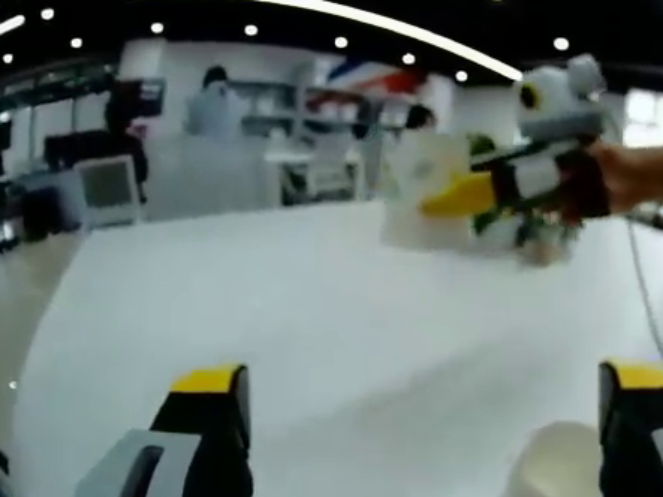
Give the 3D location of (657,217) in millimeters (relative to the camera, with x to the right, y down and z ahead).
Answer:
(2901, -246, 1734)

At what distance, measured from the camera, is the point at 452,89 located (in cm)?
591.7

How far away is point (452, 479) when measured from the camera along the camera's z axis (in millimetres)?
223

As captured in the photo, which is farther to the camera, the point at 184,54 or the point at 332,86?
the point at 332,86

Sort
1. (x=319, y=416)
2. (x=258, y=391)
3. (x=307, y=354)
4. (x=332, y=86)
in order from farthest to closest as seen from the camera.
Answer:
1. (x=332, y=86)
2. (x=307, y=354)
3. (x=258, y=391)
4. (x=319, y=416)

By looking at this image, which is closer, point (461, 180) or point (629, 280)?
point (461, 180)

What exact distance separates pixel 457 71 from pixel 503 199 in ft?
22.72

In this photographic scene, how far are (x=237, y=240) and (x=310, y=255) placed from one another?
8.81 inches

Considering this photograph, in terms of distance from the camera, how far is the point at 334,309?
525 millimetres

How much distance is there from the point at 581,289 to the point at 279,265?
0.68 meters

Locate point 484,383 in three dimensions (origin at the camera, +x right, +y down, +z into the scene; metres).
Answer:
(0.181, 0.174, 0.340)

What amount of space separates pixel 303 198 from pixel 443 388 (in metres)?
2.67

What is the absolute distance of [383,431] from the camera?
0.949 ft

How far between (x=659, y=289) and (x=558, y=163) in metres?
0.77

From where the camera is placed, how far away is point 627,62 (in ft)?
7.86

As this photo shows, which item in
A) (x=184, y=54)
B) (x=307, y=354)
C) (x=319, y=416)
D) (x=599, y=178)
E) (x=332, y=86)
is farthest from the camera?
(x=332, y=86)

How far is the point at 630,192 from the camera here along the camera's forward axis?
18.6 cm

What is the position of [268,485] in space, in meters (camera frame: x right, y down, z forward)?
(-0.074, 0.212, 0.229)

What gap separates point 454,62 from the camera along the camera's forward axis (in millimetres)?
5392

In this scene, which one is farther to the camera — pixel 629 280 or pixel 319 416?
pixel 629 280

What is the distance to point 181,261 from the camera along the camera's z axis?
68.2 cm

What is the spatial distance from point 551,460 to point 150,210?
1.13 m

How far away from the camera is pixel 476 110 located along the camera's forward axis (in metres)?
5.55
